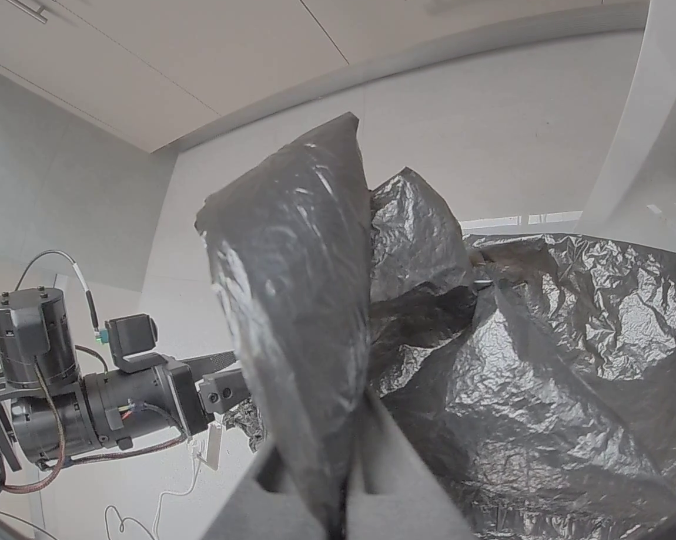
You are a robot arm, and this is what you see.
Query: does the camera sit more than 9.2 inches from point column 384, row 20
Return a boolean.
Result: true
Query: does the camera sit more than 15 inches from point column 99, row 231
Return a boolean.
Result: true
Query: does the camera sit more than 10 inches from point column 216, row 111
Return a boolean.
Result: true
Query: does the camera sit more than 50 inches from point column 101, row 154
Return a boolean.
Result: false
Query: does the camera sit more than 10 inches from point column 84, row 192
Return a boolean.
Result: true
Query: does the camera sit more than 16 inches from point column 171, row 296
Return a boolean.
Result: true
